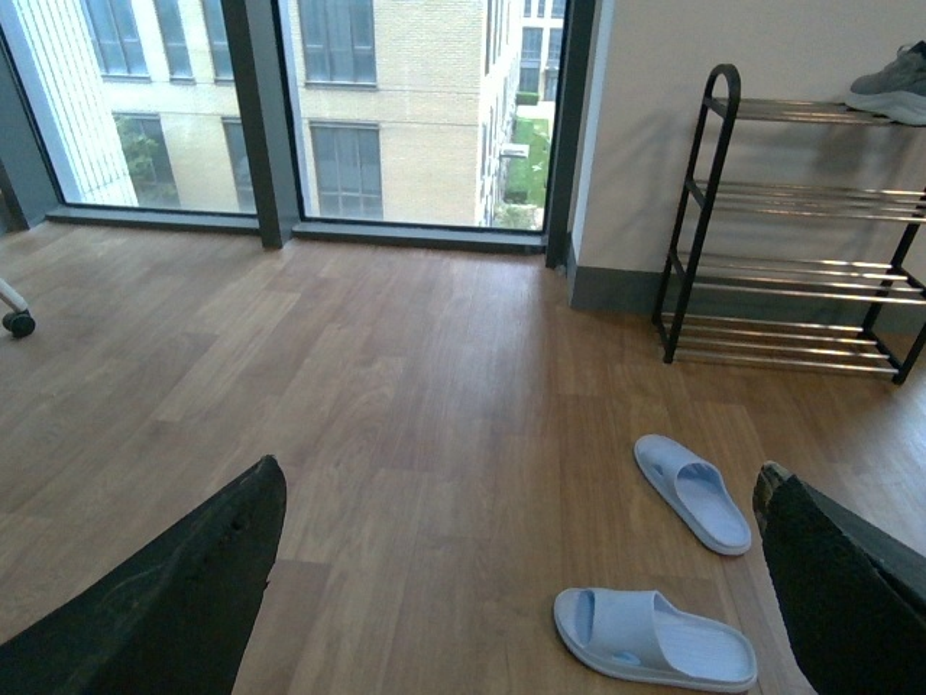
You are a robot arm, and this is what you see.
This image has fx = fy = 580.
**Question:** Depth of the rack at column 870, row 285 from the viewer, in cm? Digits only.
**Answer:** 109.4

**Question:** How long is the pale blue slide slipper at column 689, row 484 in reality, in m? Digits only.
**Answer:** 0.211

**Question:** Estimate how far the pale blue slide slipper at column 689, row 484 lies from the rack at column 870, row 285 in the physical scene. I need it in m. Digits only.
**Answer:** 0.640

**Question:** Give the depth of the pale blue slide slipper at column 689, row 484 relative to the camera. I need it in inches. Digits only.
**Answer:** 31.1

